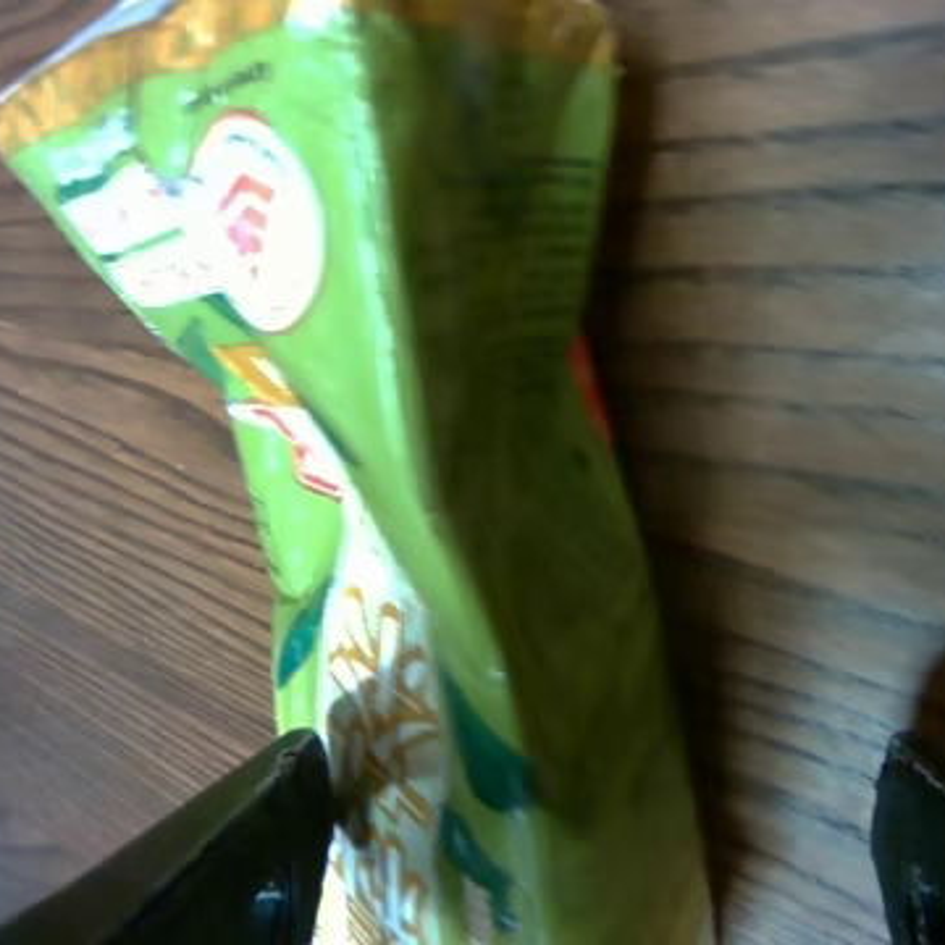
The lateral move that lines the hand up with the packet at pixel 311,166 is 1.9cm to the left.
